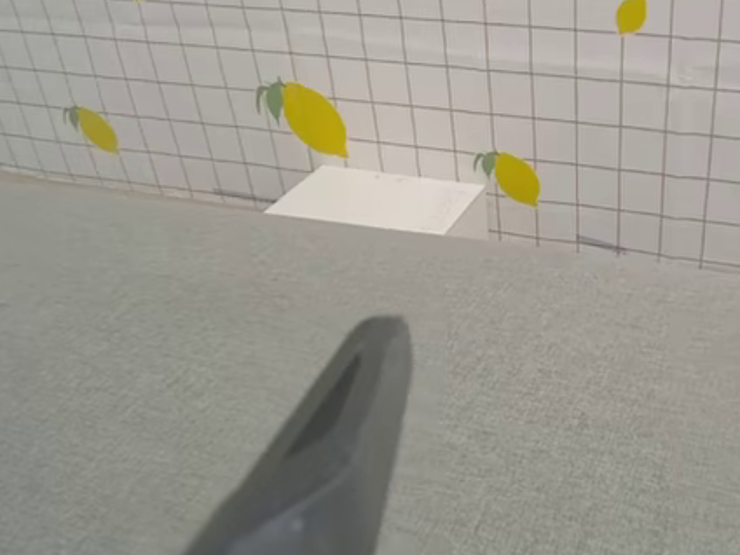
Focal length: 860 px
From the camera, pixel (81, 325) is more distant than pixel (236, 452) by 9.1 cm.
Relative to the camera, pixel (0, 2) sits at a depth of 114.0 cm.
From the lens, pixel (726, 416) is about 29.8 cm away.
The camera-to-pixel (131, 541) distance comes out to 29.3 cm.
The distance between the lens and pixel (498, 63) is 86.5 cm.
